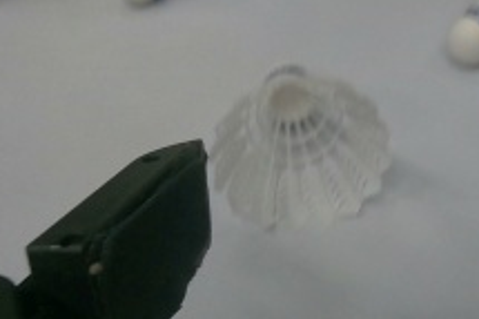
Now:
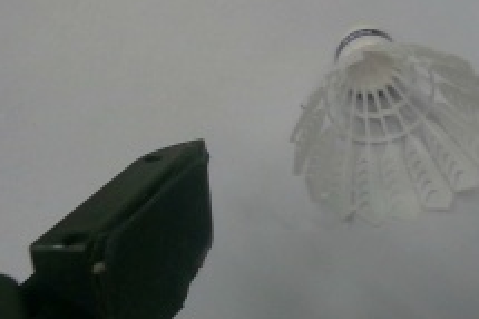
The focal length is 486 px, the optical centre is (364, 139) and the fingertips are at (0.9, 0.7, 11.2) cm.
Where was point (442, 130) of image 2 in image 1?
[350, 148]
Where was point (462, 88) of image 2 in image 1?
[358, 108]
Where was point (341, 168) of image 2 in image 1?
[264, 186]
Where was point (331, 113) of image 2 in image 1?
[254, 140]
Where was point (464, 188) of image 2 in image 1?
[369, 195]
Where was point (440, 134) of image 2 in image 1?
[349, 152]
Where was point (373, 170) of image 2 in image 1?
[293, 188]
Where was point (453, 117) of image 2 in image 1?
[357, 135]
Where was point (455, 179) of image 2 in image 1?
[362, 188]
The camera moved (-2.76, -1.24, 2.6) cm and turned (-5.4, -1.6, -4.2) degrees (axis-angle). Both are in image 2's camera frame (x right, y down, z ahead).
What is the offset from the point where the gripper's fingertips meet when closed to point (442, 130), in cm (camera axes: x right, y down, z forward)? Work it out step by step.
Same point in image 1: (350, 148)
Lens distortion: small
Without the rotation = (350, 148) rotated by (5.4, 1.6, 4.2) degrees = (365, 102)
Parallax in x = 365 - 442 = -77 px
Pixels from centre = 365 - 364 = 1 px
Depth = (focal length * move right - pixels from centre * move ahead) / parallax = (486 * (-2.76) - 1 * 2.6) / (-77) = (-1341.36 - 2.6) / (-77) = -1343.96 / (-77) = 17.5 cm
Right of the camera = (x - centre x) * depth / focal length = (442 - 364) * 17.5 / 486 = 2.8 cm
Down from the camera = (y - centre y) * depth / focal length = (130 - 139) * 17.5 / 486 = -0.3 cm
Offset = (right, down, depth) - fingertips = (2.8, -0.3, 17.5) - (0.9, 0.7, 11.2) = (1.9, -1.0, 6.3) cm
Between the fingers? no
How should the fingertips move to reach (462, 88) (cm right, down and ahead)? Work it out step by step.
Same point in image 1: (358, 108)
Lens distortion: small
Without the rotation = (358, 108) rotated by (5.4, 1.6, 4.2) degrees = (376, 62)
Parallax in x = 376 - 462 = -86 px
Pixels from centre = 376 - 364 = 12 px
Depth = (focal length * move right - pixels from centre * move ahead) / parallax = (486 * (-2.76) - 12 * 2.6) / (-86) = (-1341.36 - 31.2) / (-86) = -1372.56 / (-86) = 16.0 cm
Right of the camera = (x - centre x) * depth / focal length = (462 - 364) * 16.0 / 486 = 3.2 cm
Down from the camera = (y - centre y) * depth / focal length = (88 - 139) * 16.0 / 486 = -1.7 cm
Offset = (right, down, depth) - fingertips = (3.2, -1.7, 16.0) - (0.9, 0.7, 11.2) = (2.3, -2.4, 4.8) cm
Between the fingers? no
